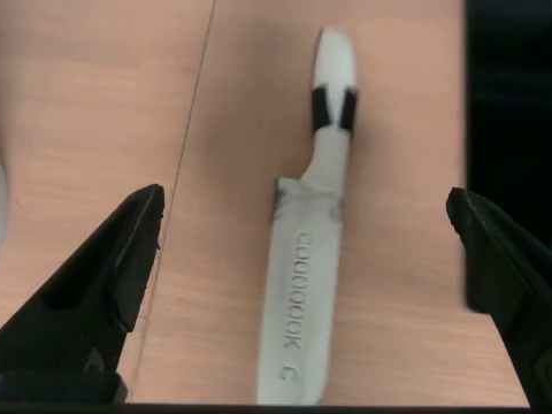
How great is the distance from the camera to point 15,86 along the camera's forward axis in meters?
0.300

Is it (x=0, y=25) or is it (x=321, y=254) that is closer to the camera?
(x=321, y=254)

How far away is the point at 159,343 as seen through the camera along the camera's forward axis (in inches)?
9.47

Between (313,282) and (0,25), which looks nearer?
(313,282)

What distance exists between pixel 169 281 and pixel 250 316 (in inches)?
2.32

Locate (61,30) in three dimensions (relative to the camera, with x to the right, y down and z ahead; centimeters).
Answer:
(-17.9, -14.8, 31.6)

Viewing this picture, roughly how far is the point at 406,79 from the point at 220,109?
148mm

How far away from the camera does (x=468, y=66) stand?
0.294 m

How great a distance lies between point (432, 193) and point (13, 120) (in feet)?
1.049

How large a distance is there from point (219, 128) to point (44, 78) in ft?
0.490

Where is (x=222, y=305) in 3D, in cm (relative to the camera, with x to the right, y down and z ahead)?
(-3.5, 6.4, 24.7)

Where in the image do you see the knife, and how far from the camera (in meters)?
[311, 286], 0.234 meters

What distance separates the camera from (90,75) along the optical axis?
302mm

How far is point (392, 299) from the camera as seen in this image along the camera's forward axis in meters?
0.245

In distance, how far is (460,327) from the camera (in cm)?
23.9

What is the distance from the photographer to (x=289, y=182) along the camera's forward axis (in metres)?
0.266

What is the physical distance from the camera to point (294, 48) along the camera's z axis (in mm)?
307
